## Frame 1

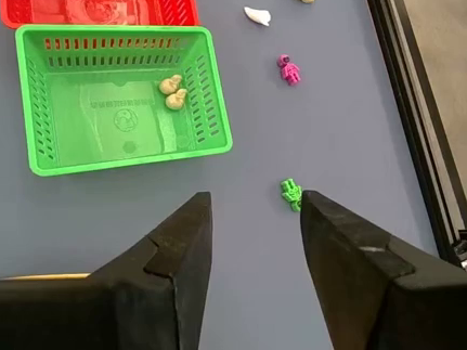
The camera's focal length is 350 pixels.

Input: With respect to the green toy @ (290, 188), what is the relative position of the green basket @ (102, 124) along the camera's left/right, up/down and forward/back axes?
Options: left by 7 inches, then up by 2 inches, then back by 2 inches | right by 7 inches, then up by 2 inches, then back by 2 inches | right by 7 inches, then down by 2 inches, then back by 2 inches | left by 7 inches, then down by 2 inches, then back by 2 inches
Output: left by 7 inches, then up by 2 inches, then back by 2 inches
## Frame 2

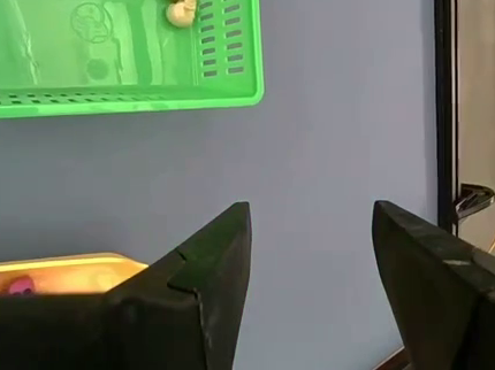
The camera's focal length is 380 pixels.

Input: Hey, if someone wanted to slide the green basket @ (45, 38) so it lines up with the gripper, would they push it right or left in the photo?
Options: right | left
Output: right
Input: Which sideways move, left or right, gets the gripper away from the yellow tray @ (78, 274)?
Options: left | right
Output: right
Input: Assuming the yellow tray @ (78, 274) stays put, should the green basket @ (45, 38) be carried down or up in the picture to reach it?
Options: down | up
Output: down
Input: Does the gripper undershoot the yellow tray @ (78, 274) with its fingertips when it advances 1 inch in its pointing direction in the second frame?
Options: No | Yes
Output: Yes
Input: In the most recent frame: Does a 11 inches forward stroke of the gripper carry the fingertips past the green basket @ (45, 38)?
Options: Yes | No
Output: Yes
